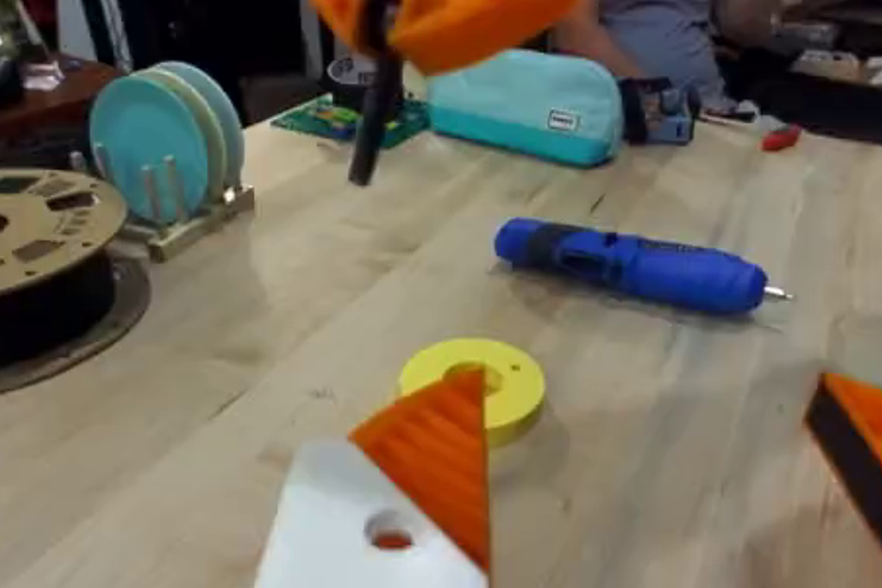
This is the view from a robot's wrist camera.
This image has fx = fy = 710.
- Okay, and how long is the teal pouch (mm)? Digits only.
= 224
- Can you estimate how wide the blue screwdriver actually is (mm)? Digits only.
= 43
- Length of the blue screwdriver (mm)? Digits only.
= 233
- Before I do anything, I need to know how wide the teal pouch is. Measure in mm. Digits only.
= 100
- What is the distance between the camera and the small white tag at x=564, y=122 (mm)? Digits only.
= 748
